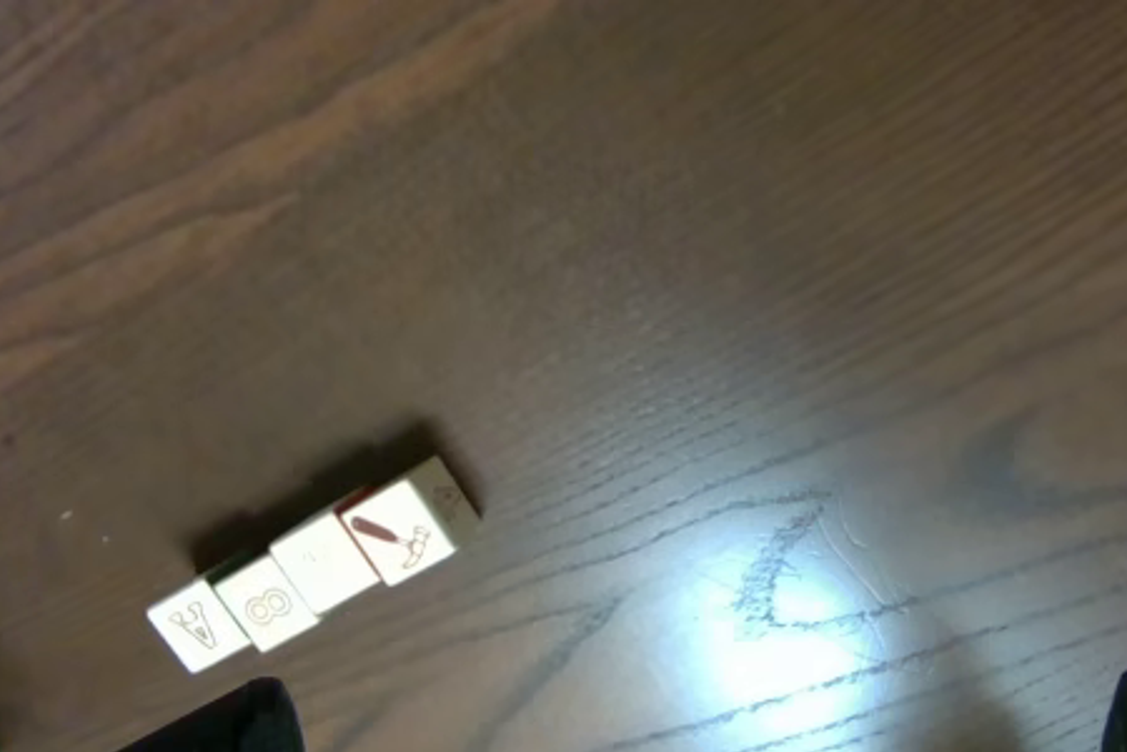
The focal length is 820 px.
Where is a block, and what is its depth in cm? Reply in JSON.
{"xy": [189, 617], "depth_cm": 29.4}
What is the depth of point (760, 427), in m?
0.28
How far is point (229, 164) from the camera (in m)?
0.28
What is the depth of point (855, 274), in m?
0.27
